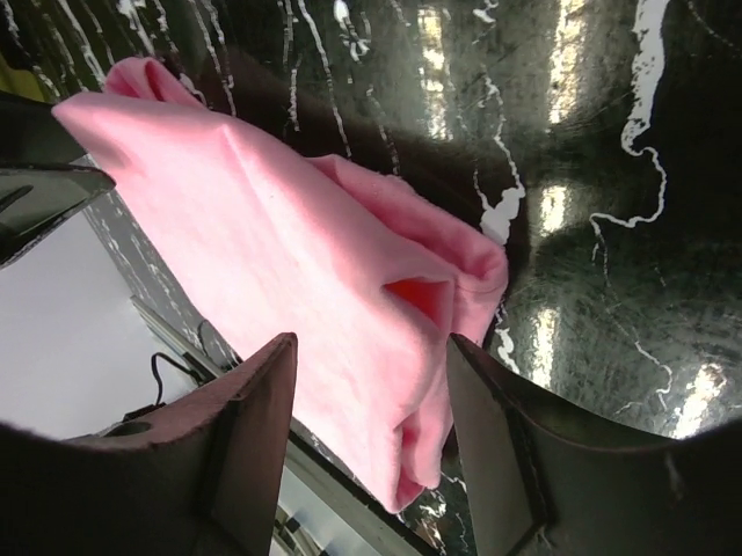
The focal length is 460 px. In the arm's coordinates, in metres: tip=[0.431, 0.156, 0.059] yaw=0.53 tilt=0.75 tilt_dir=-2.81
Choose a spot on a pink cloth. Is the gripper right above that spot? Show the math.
Pink cloth: pixel (322, 249)
Going straight down, the gripper lands at: (385, 328)
Error right in the picture ~ -0.031 m
Error up in the picture ~ 0.017 m
Picture right, in the arm's axes = (cos(yaw), sin(yaw)) = (cos(0.53), sin(0.53)) = (0.863, 0.506)
Picture up, in the arm's axes = (-sin(yaw), cos(yaw)) = (-0.506, 0.863)
Move = error right * picture right + error up * picture up = -0.031 * (0.863, 0.506) + 0.017 * (-0.506, 0.863) = (-0.035, -0.001) m
New position = tip + move = (0.431, 0.156) + (-0.035, -0.001) = (0.396, 0.155) m
Distance to move = sqrt((-0.035)**2 + (-0.001)**2) = 0.035 m
Lined up (within 0.02 m)? 0.035 >= 0.02, so no
